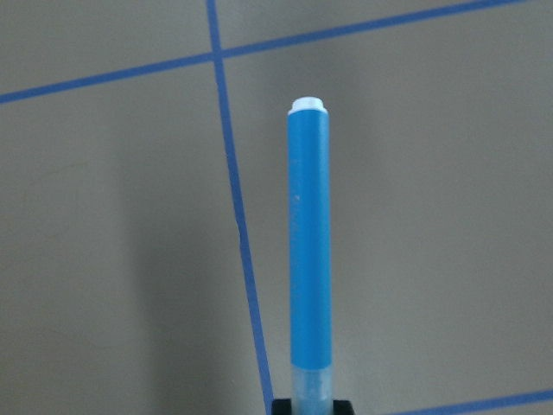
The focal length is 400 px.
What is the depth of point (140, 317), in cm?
41.3
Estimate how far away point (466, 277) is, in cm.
39.3
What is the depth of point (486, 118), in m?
0.402
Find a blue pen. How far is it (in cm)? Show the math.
Location: (308, 116)
Edges: (290, 256), (329, 255)
Span in the image = √((329 − 290)² + (256 − 255)²) = 39 px
Actual span ≈ 1.4 cm
Distance from the camera = focal length × actual span ÷ span in the image = 400 × 1.4 ÷ 39 = 14.4 cm
